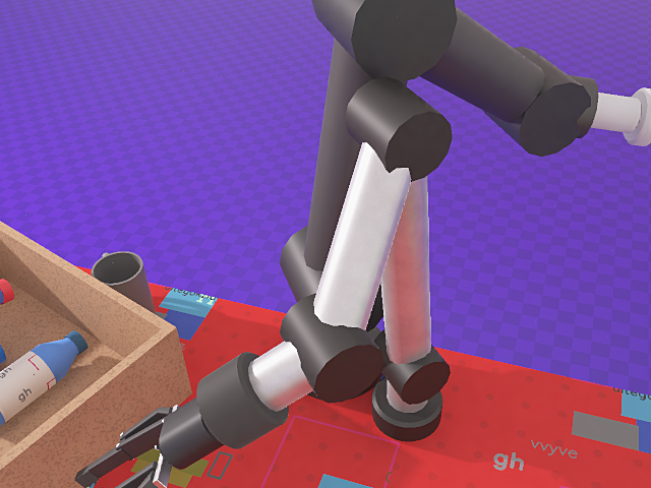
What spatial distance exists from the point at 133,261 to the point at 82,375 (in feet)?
0.545

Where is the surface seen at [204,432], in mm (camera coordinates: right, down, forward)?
(-103, 162, 612)

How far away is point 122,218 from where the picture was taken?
2.721m

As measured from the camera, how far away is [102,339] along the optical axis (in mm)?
965

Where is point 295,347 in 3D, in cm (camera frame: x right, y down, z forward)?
(-2.5, 8.6, 59.3)

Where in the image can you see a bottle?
[24, 380]

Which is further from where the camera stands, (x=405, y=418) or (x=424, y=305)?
(x=405, y=418)

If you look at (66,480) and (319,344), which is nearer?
(319,344)

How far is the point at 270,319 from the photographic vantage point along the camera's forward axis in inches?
39.40

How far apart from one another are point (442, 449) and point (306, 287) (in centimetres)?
25.0

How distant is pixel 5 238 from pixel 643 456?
0.861 m

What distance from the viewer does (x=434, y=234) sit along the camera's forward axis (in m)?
2.583

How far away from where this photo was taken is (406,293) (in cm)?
69.8

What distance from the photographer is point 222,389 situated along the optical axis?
60.2 centimetres

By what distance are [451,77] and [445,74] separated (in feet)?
0.037

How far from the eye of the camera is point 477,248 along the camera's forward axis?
2513 mm

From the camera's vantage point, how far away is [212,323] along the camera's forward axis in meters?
0.999
